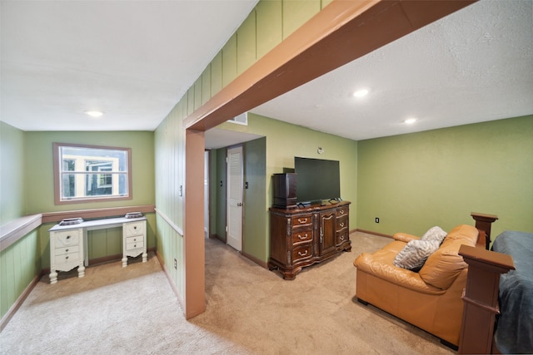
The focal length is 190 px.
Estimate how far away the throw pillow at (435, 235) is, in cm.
237.2
